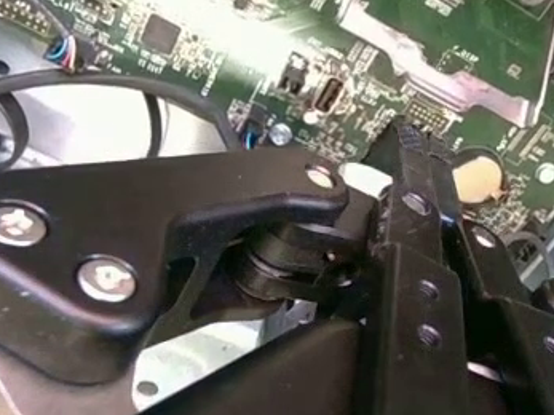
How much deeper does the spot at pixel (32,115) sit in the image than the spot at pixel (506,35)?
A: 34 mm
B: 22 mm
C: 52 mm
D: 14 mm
C
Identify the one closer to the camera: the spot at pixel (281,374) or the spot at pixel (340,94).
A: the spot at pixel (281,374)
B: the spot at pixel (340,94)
A
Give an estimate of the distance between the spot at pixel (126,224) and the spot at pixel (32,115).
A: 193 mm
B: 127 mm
A
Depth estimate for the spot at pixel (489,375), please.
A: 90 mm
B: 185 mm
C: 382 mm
A
